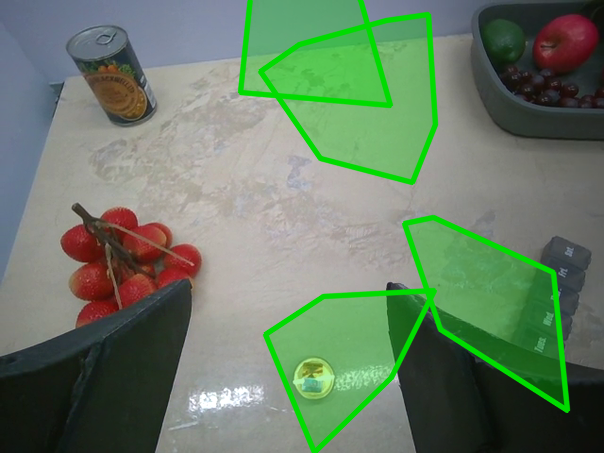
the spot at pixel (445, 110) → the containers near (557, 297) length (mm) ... 300
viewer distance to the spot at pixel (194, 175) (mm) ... 479
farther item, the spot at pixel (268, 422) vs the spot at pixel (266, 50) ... spot at pixel (266, 50)
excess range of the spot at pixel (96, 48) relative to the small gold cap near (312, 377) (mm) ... 117
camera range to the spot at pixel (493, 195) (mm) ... 452
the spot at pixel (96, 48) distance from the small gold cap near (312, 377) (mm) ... 463
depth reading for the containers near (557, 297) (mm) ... 358
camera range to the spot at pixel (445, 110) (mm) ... 533
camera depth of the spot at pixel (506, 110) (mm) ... 477
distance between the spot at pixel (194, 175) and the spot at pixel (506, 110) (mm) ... 416
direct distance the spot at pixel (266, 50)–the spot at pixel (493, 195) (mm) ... 425
